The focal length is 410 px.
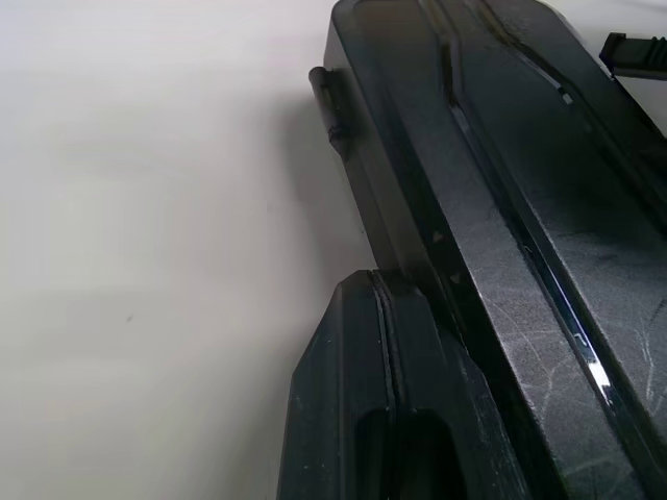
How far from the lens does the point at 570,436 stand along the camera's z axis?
6.2cm

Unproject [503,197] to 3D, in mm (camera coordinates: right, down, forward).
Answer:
(35, -11, 85)

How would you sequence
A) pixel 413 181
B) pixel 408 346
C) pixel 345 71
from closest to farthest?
pixel 408 346 < pixel 413 181 < pixel 345 71

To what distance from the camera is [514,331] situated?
70mm

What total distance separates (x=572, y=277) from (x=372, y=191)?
1.94 inches

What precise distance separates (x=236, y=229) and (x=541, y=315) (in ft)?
0.258

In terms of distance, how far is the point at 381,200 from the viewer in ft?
0.326

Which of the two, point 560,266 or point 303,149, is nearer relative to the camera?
point 560,266

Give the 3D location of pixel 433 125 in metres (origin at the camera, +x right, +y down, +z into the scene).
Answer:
(0.023, -0.029, 0.094)

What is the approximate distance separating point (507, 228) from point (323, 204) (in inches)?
2.24

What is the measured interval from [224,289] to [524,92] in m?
0.092

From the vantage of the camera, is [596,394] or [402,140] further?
[402,140]

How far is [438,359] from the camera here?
0.205ft

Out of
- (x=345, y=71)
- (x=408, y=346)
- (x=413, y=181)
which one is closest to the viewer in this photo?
(x=408, y=346)

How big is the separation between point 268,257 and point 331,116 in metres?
0.044

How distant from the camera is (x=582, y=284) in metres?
0.076

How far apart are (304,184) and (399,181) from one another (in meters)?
0.044

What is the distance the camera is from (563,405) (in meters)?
0.064

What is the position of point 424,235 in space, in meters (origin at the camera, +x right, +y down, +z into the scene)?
(0.018, -0.003, 0.081)

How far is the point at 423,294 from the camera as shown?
3.23 inches

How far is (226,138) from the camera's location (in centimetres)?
13.2

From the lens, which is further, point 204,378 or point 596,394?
point 204,378

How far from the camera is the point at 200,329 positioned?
0.324 feet
